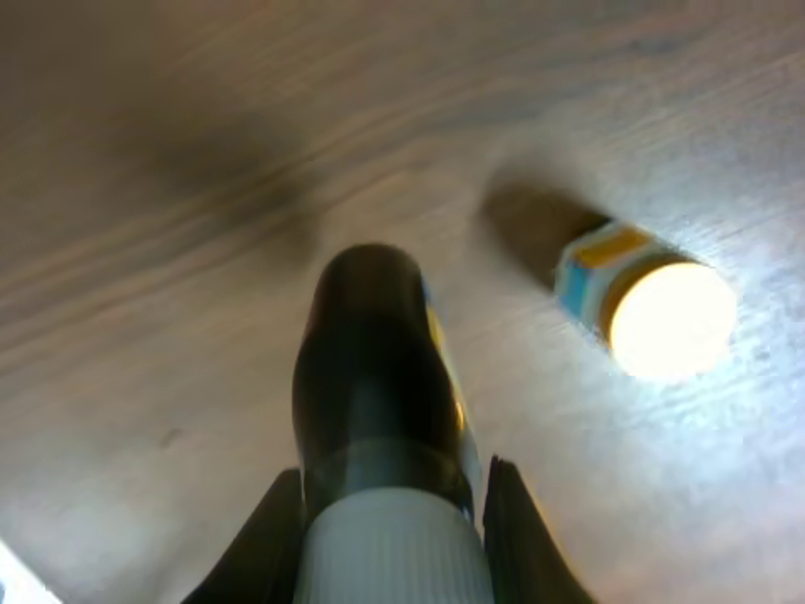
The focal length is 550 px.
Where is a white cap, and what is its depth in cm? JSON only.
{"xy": [675, 317], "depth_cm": 16.6}
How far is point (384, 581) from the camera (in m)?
0.07
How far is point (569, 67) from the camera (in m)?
0.19
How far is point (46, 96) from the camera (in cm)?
18.9
